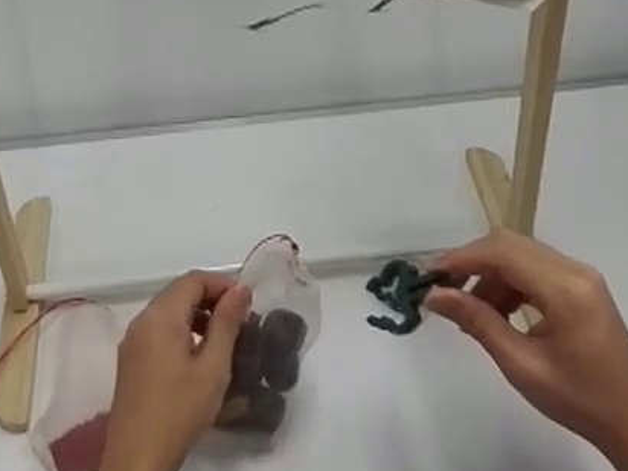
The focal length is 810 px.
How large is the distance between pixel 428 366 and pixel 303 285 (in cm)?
15.4

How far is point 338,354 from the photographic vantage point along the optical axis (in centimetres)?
66.5

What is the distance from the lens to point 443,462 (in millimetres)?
621

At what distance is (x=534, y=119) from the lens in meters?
0.588

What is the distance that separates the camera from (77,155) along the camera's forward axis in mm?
780

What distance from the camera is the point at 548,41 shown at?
0.526 m

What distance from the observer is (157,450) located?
0.471 metres

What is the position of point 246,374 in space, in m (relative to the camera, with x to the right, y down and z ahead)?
(-0.048, 0.095, 0.583)

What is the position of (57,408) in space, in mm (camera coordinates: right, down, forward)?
(-198, 132, 629)

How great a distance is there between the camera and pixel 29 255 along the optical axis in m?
0.708

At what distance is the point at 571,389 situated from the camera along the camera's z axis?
0.459m

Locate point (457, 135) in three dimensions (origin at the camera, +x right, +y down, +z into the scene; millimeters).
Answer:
(145, -103, 845)

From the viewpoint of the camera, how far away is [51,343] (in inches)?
26.07
